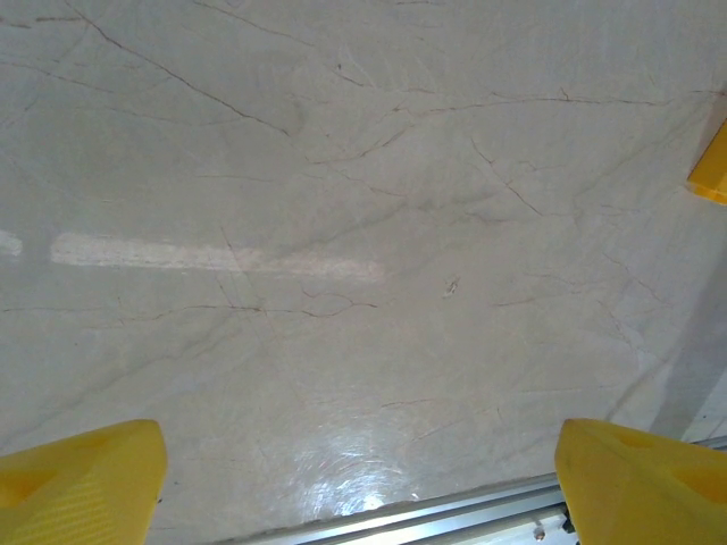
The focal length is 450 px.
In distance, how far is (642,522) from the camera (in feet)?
0.219

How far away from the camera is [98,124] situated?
0.121 meters

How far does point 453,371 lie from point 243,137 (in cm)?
16.4

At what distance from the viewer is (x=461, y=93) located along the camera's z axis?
0.519 feet

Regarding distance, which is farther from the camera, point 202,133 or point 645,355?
point 645,355

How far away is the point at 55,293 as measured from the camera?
140 mm

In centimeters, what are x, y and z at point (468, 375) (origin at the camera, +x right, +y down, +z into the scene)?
(6.2, 5.6, 24.6)

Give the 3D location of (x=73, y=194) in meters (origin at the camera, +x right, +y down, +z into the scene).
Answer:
(-0.082, -0.023, 0.128)

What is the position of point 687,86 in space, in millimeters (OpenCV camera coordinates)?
(149, -84, 198)

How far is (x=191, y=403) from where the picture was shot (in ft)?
0.599

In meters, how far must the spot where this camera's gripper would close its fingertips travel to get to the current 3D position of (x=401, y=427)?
0.164

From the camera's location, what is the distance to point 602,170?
20.5 centimetres

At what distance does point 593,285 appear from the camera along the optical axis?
248 millimetres

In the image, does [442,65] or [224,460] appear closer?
[442,65]

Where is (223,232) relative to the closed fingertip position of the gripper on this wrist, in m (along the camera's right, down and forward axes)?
(-0.046, -0.049, 0.058)

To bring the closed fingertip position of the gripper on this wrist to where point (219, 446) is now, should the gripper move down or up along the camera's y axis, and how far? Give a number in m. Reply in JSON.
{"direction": "down", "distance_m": 0.043}

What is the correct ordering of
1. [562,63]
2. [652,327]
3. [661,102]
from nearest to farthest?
[562,63], [661,102], [652,327]

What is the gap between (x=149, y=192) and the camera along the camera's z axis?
5.33 inches

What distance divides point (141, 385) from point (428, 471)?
0.624ft

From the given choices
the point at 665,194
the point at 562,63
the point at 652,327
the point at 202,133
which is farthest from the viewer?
the point at 652,327

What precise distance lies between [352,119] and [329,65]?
1.9 centimetres

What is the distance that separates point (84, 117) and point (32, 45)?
19 millimetres

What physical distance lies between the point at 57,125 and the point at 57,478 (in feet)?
0.309

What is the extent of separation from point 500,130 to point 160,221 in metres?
0.128

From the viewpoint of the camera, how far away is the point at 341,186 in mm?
159

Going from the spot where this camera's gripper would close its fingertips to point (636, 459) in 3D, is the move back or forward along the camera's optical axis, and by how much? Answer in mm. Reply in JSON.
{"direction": "back", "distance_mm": 22}

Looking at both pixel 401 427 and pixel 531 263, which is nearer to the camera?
pixel 531 263
